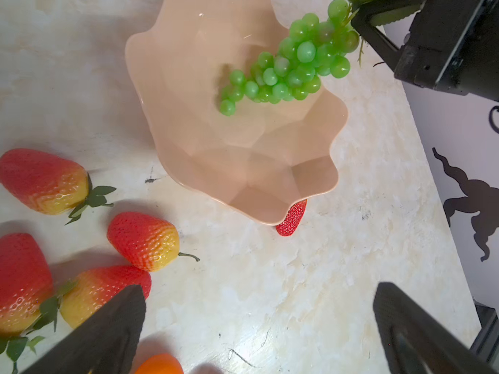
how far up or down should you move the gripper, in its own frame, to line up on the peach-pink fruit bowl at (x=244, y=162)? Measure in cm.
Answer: down by 4.3 centimeters
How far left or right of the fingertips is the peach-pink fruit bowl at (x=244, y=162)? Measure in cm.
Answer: left by 1.3 centimeters
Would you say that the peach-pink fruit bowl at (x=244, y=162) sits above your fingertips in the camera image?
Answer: yes
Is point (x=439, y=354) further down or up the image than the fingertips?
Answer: down
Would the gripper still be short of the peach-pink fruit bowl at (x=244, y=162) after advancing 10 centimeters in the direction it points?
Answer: yes
